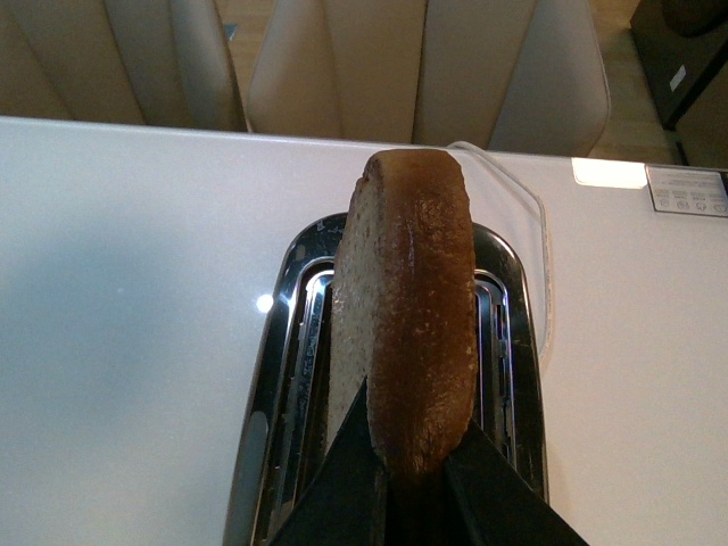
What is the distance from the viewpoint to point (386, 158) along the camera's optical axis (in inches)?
3.65

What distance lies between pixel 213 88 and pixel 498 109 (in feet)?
1.413

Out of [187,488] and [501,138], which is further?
[501,138]

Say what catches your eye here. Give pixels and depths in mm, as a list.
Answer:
- small control panel (688, 189): 545 mm
- brown-crusted bread (404, 330): 73 mm
- toaster (522, 387): 243 mm

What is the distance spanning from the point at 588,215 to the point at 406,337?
0.530 metres

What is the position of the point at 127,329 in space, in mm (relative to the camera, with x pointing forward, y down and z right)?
(462, 53, -242)

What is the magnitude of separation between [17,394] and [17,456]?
0.060 m

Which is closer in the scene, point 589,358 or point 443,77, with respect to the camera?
point 589,358

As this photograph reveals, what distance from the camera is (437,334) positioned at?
7.3cm

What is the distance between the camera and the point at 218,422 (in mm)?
417

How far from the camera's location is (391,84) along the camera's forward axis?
694mm

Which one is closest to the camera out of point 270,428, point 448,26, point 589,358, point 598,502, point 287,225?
point 270,428

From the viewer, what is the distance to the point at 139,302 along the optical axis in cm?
47.7

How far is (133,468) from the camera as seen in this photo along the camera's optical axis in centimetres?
39.9

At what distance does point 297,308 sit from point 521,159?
0.422 m

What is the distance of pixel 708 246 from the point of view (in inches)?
20.02

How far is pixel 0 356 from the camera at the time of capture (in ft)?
1.470

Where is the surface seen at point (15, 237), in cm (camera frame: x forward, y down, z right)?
(51.9, -4.7, -40.4)
